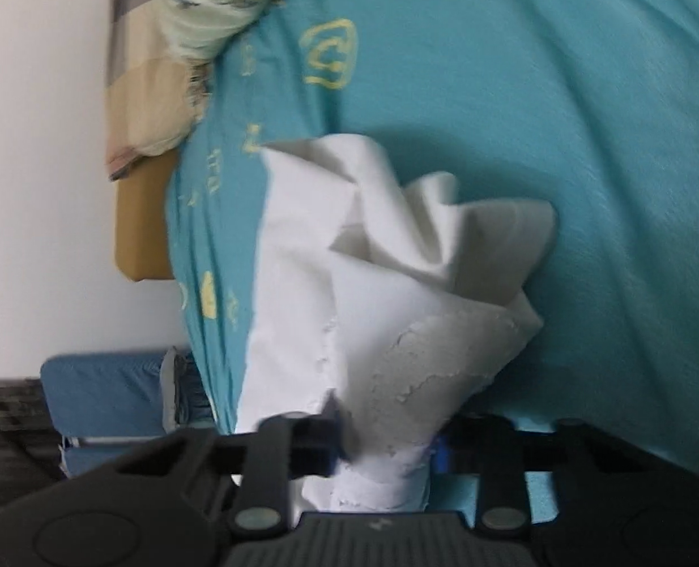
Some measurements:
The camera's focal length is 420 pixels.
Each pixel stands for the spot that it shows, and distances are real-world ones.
### Distance between the spot at <133, 190> and the spot at <595, 253> please
Use a full sentence.
The estimated distance from the spot at <595, 253> to the spot at <133, 190> is 1.159 metres.

### Depth check: which is nearer the camera, the spot at <671, 155> or the spot at <133, 190>? Use a full sentence.
Comparing how far the spot at <671, 155> and the spot at <133, 190> are from the camera, the nearer is the spot at <671, 155>.

### Is the spot at <135, 296> at less than 2 metres from the camera?
yes

### Work out which of the spot at <595, 253> and the spot at <466, 370> is closer to the camera. Use a full sentence.
Looking at the spot at <595, 253> and the spot at <466, 370>, what sits nearer the lens is the spot at <466, 370>.

### depth of the spot at <392, 489>
Use a full sentence.
The photo places the spot at <392, 489> at a depth of 0.117 metres.

### the depth at the spot at <62, 167>? Use a full sentence.
Relative to the camera, the spot at <62, 167> sits at a depth of 1.005 metres.

### Estimate the real-world distance between the spot at <671, 155> and the spot at <62, 167>. Use a full sentence.
The real-world distance between the spot at <671, 155> and the spot at <62, 167> is approximately 1.353 metres.

### Tell me the distance between the spot at <392, 489> and the spot at <135, 296>. Use a full sentence.
The spot at <392, 489> and the spot at <135, 296> sit about 1.380 metres from each other.

